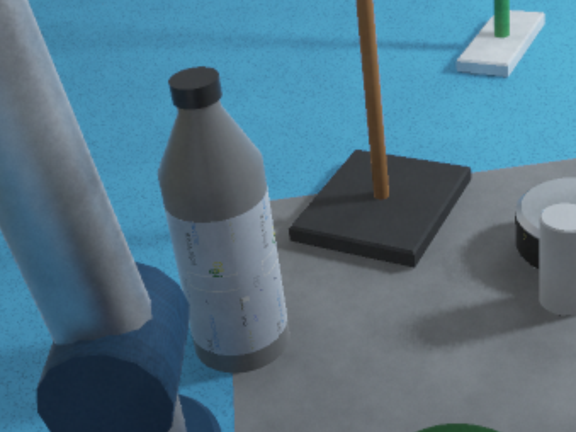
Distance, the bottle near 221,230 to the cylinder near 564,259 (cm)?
21.8 cm
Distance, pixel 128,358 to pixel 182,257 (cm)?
14.1 cm
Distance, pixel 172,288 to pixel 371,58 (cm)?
25.8 cm
